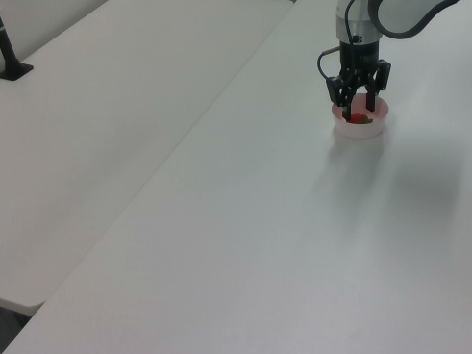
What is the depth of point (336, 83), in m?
1.12
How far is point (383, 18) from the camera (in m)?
0.93
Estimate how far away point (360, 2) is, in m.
1.02
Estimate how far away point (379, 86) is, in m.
1.19
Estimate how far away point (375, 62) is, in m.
1.11
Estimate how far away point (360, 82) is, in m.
1.15
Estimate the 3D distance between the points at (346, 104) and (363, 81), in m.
0.06
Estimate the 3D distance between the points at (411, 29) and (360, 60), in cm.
17.2
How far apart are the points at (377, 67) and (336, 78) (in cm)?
8.9
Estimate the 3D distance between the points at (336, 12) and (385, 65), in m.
0.16
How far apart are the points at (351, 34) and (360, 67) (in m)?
0.07
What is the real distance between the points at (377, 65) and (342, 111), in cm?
11.2
